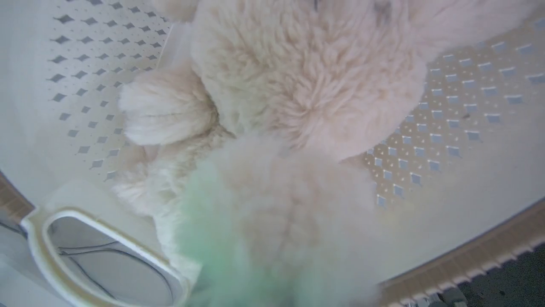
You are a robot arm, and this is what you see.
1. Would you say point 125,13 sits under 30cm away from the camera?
yes
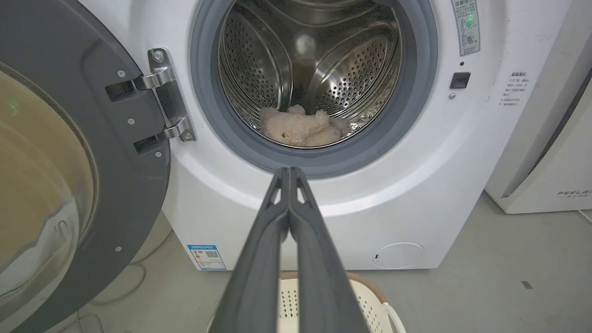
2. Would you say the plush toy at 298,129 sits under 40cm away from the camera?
no
